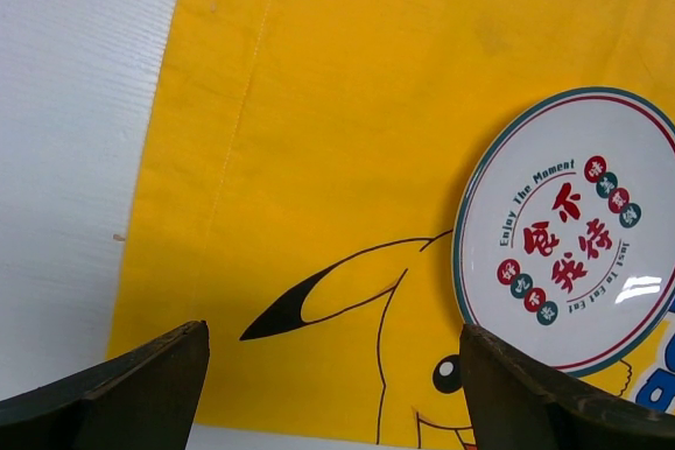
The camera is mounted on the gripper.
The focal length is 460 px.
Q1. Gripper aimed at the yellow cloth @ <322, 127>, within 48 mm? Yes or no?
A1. Yes.

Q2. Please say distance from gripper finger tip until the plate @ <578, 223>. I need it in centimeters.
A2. 25.1 cm.

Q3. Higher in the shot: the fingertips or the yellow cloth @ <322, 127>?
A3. The yellow cloth @ <322, 127>.

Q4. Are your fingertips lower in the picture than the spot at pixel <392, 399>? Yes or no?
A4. No.

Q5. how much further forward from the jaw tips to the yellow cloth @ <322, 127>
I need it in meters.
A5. 0.154 m.

